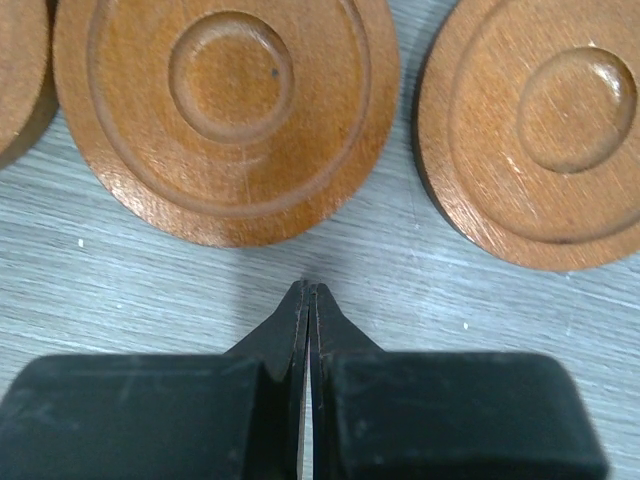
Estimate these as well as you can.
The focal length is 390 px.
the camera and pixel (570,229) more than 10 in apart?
no
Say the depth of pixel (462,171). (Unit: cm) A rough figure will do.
13
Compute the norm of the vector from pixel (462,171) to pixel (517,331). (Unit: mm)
72
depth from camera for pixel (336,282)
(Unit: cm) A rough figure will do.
15
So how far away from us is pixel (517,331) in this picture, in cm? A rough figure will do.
16
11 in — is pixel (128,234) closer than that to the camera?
yes
